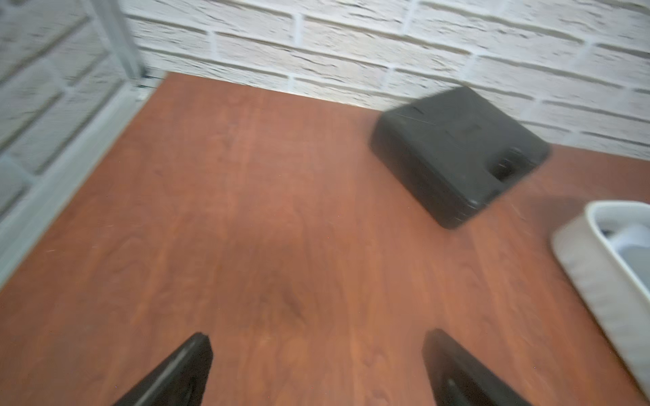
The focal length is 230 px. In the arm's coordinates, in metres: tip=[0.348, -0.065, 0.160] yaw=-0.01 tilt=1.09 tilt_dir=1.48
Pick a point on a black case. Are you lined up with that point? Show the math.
Black case: pixel (457, 151)
Where the gripper would land if it went straight down: (296, 361)
Offset right in the picture ≈ 0.205 m
Offset up in the picture ≈ 0.231 m
Picture right, in the arm's axes = (cos(yaw), sin(yaw)) = (cos(-0.01), sin(-0.01)) = (1.000, -0.010)
Picture up, in the arm's axes = (-sin(yaw), cos(yaw)) = (0.010, 1.000)
Move = offset right * picture right + offset up * picture up = 0.205 * (1.000, -0.010) + 0.231 * (0.010, 1.000) = (0.207, 0.229) m
New position = tip + move = (0.348, -0.065) + (0.207, 0.229) = (0.555, 0.164) m
Length of the move = sqrt(0.207^2 + 0.229^2) = 0.309 m
Lined up (within 0.02 m)? 0.309 >= 0.02, so no
